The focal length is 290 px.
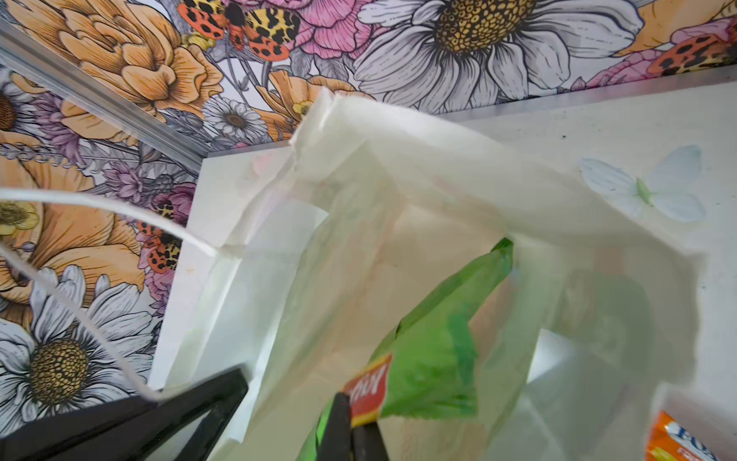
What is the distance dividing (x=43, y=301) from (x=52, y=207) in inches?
5.82

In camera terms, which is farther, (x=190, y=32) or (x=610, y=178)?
(x=190, y=32)

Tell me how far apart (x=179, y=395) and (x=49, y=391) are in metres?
0.58

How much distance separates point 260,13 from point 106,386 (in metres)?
0.67

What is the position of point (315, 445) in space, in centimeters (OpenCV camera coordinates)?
(-2.4, 9.0, 12.1)

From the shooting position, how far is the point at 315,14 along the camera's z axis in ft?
1.13

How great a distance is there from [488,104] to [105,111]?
0.67 m

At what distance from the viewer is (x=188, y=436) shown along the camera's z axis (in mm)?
126

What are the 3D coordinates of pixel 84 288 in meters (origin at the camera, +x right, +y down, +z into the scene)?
(-0.518, 0.098, 0.484)

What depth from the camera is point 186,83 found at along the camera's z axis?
0.47 meters

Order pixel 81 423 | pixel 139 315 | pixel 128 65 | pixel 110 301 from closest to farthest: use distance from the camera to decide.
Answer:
pixel 81 423 → pixel 128 65 → pixel 110 301 → pixel 139 315

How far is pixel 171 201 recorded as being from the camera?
0.64 meters

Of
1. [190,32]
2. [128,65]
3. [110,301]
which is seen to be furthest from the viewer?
[110,301]

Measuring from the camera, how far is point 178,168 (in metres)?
0.66

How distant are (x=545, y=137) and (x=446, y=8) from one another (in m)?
0.20

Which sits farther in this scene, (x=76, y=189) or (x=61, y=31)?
(x=76, y=189)

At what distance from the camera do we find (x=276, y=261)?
0.14 m

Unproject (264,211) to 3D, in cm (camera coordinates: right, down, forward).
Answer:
(-4.5, -0.7, 12.0)

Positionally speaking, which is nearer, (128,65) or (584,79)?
(584,79)

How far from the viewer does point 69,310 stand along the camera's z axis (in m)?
0.46

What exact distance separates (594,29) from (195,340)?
45.6 cm

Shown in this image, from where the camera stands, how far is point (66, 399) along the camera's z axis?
45.4 centimetres

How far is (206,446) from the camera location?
126 mm
